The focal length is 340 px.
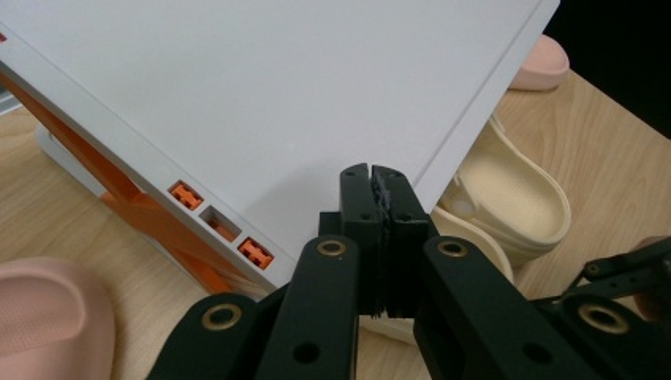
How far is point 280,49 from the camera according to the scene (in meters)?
0.135

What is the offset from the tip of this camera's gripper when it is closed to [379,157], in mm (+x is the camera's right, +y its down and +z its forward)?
(5, -13, 9)

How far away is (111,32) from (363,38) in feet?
0.314

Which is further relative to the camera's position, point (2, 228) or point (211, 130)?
point (2, 228)

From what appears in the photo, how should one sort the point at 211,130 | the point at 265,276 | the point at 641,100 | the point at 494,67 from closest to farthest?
the point at 265,276 < the point at 211,130 < the point at 494,67 < the point at 641,100

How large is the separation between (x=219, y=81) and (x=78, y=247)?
0.669 ft

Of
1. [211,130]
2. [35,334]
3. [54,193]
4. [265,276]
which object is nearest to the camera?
[265,276]

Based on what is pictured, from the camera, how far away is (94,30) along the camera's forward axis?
0.118 meters

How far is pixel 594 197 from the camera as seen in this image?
1.236 ft

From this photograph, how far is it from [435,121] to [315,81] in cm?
5.0

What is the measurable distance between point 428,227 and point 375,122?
0.206 feet

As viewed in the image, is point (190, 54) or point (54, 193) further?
point (54, 193)

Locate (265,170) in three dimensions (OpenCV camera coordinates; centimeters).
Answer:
(-2.3, -0.6, 11.1)

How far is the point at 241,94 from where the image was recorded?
4.80 inches

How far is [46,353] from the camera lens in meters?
0.172

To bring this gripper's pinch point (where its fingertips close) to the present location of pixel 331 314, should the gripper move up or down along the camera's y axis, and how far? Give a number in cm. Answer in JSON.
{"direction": "down", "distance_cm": 1.8}

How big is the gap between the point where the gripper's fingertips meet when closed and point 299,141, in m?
0.030

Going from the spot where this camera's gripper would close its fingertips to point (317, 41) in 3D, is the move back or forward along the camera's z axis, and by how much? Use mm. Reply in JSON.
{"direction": "forward", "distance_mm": 30}

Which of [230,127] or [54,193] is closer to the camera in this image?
[230,127]

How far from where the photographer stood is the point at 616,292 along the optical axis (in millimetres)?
201

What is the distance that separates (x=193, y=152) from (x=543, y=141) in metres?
0.411

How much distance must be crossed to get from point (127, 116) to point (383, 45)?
4.11 inches

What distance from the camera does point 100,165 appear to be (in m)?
0.143

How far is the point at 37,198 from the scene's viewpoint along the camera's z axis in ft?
0.830

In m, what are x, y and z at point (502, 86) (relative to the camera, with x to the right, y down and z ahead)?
(0.075, -0.047, 0.155)

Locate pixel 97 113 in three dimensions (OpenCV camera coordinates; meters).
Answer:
(-0.073, -0.024, 0.104)

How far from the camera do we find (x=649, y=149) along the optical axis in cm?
43.6
